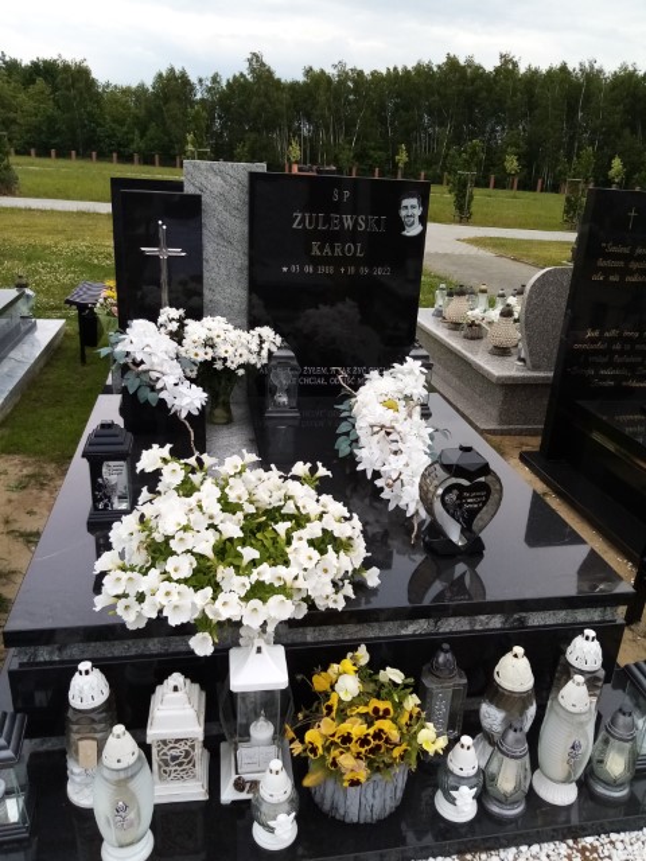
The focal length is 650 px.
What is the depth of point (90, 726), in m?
1.366
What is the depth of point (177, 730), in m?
1.381
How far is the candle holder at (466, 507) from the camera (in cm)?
184.3
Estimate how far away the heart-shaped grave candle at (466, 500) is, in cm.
184.3
